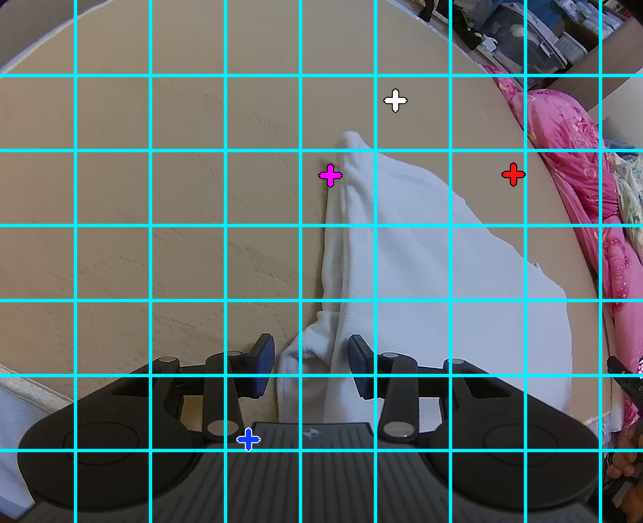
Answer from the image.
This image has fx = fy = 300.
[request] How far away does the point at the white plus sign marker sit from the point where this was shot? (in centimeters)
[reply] The z-distance from the camera to the point at the white plus sign marker is 38.0 centimeters.
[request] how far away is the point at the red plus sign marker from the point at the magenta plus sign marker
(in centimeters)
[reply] The distance separating the point at the magenta plus sign marker and the point at the red plus sign marker is roughly 54.3 centimeters.
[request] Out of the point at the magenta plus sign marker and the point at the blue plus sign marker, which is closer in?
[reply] In the comparison between the point at the magenta plus sign marker and the point at the blue plus sign marker, the closer to the camera is the point at the blue plus sign marker.
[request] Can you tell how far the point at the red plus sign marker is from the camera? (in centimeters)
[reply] The distance between the camera and the point at the red plus sign marker comes out to 54.8 centimeters.
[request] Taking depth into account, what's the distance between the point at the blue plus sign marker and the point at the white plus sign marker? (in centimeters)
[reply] As the crow flies, the point at the blue plus sign marker to the point at the white plus sign marker is 44.8 centimeters.
